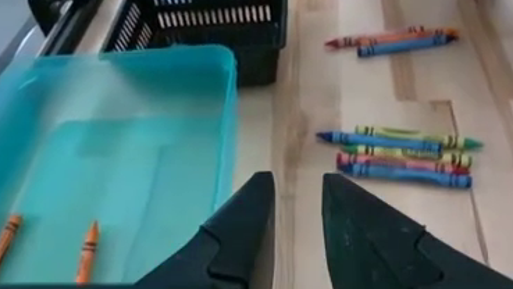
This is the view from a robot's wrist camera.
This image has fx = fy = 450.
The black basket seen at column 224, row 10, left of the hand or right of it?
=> Left.
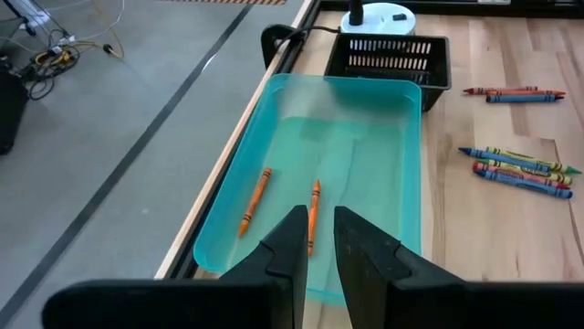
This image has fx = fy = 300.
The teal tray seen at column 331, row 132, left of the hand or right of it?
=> Right.
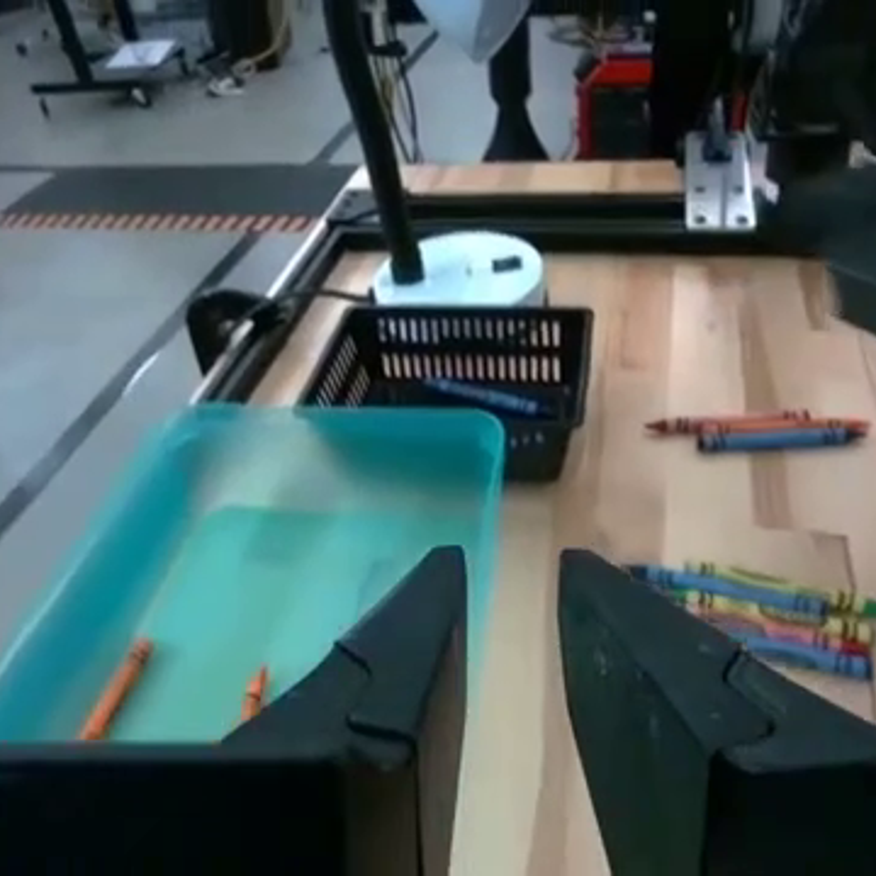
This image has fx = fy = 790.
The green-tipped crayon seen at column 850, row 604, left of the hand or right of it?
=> Right.
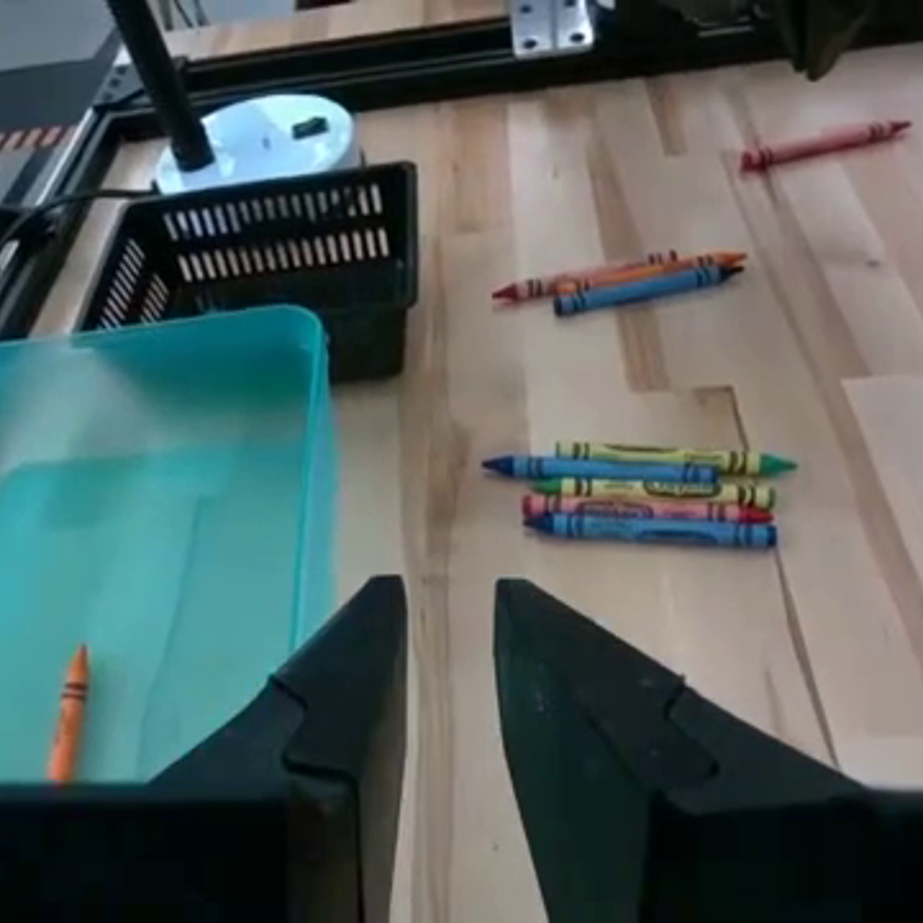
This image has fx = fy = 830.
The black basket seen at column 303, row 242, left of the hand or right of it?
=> Left.
